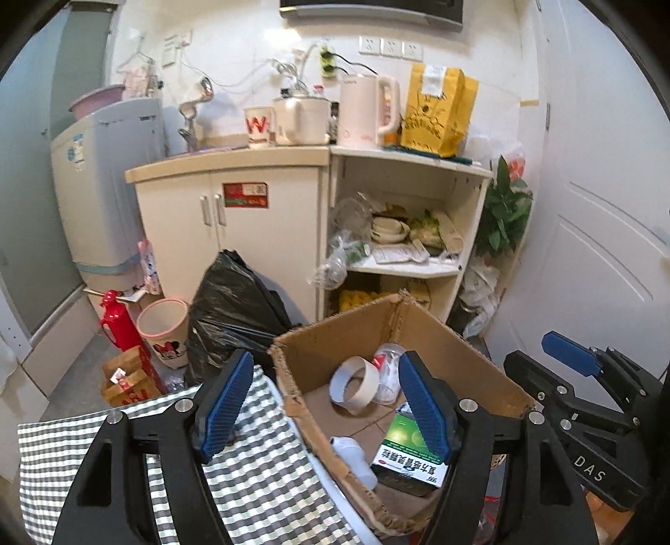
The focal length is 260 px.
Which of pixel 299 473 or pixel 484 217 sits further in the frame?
pixel 484 217

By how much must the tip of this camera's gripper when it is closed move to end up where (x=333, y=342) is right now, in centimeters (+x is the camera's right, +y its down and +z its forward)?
(1.2, 4.4, 24.0)

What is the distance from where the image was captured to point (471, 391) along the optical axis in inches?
12.18

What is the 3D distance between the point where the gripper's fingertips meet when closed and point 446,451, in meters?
0.081

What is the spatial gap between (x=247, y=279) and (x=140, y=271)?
0.595 metres

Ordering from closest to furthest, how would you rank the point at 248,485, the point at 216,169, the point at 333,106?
1. the point at 248,485
2. the point at 216,169
3. the point at 333,106

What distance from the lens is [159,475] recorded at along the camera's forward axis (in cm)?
22.1

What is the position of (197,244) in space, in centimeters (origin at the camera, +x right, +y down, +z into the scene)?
(-44.3, -15.1, 80.9)

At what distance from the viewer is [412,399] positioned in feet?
0.314

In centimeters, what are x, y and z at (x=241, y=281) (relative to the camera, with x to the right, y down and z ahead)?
(-24.7, -2.0, 74.3)

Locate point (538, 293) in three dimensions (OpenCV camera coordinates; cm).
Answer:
(80.6, 2.0, 72.9)

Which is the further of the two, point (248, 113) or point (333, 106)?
point (333, 106)

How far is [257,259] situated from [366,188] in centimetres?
55.3

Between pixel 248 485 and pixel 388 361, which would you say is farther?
pixel 388 361

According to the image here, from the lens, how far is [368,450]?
1.057ft

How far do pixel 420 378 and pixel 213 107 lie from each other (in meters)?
1.274

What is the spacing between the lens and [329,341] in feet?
1.197

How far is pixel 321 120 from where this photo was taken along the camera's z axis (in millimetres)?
629

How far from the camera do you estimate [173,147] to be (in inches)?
37.68

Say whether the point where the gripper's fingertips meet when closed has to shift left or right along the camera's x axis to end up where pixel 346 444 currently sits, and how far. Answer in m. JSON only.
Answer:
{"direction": "right", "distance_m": 0.027}

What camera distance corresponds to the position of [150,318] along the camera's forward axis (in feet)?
2.960

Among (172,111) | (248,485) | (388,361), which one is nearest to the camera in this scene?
(248,485)

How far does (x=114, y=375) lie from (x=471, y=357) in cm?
96.8

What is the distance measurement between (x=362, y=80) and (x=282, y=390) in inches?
30.52

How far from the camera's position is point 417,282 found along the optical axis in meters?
1.208

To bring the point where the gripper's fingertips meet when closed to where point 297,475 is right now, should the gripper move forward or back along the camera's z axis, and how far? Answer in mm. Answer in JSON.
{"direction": "forward", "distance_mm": 117}

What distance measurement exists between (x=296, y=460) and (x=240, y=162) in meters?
0.691
